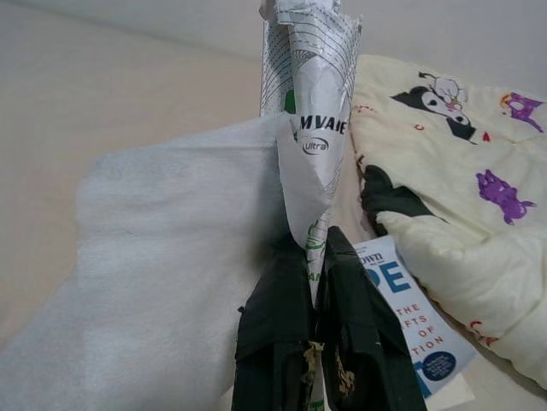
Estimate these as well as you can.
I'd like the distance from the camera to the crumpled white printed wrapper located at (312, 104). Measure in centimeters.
It's roughly 7.4cm from the lens.
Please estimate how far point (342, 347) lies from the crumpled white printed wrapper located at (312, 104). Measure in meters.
Looks like 0.049m.
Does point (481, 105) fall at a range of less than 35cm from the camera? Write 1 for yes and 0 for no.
0
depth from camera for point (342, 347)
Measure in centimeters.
The camera is 6.3cm from point (342, 347).
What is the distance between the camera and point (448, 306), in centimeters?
39.8cm.
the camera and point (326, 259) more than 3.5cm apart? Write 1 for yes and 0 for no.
1
